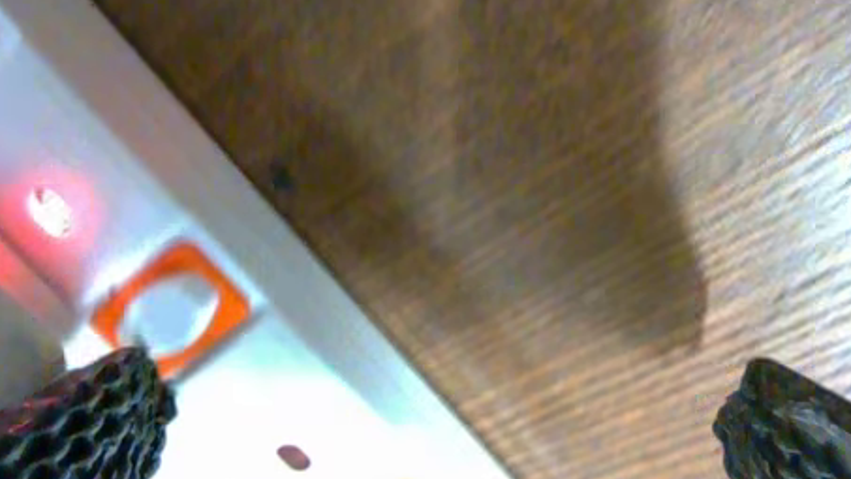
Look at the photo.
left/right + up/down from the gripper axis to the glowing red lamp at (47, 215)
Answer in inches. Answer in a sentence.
To center the glowing red lamp at (47, 215) on the tool axis, the gripper moves 2.3 in to the left and 1.0 in up.

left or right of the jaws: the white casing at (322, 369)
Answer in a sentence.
To grasp the white casing at (322, 369), the jaws have to slide left.

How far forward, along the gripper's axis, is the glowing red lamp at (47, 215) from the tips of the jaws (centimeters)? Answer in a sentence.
Along where the gripper points, the separation between its tips and the glowing red lamp at (47, 215) is 0.6 cm.

